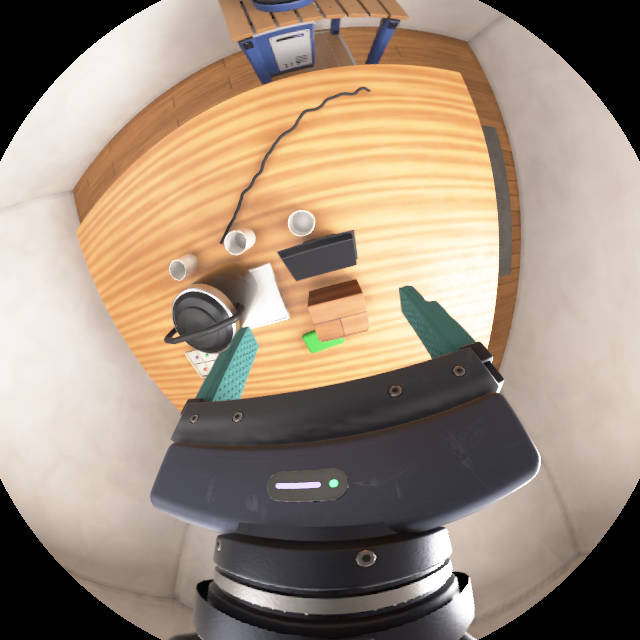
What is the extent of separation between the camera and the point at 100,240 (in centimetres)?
55.3

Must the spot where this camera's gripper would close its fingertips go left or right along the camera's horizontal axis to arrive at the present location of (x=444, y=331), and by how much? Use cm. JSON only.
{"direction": "right", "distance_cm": 5.4}

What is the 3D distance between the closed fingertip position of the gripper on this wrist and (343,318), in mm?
466

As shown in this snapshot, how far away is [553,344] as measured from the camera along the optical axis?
103.0 centimetres

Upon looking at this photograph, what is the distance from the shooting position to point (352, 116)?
0.421 metres

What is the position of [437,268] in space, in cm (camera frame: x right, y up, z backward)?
(40.6, 17.8, -65.4)

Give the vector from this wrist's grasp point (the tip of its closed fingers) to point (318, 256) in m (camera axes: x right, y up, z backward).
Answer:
(-0.006, 0.130, -0.280)

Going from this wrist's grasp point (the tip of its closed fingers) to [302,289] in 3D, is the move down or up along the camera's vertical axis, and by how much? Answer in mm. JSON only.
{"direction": "up", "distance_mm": 99}

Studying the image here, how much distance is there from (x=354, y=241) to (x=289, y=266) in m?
0.148

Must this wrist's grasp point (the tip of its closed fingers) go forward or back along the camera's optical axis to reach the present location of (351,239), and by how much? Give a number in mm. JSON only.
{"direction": "forward", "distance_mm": 246}

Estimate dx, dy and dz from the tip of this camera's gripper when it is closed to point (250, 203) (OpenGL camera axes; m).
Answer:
(-0.211, 0.348, -0.404)

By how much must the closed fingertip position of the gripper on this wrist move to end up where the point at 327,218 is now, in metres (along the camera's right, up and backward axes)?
(0.019, 0.298, -0.433)

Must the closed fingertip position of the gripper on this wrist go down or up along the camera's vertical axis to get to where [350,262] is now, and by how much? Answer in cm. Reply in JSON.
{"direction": "up", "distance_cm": 12.9}

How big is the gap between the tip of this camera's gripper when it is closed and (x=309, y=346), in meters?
0.636

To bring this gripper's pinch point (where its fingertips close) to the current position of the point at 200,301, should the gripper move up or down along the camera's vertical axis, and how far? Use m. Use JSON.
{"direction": "up", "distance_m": 0.041}

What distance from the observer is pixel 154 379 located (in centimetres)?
94.8

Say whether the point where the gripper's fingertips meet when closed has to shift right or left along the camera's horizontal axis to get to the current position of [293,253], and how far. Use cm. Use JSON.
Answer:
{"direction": "left", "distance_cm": 5.6}

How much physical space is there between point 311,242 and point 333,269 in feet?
0.314

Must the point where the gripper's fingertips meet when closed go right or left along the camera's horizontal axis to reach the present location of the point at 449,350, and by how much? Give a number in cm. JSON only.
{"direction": "right", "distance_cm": 5.1}

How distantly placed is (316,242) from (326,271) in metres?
0.091
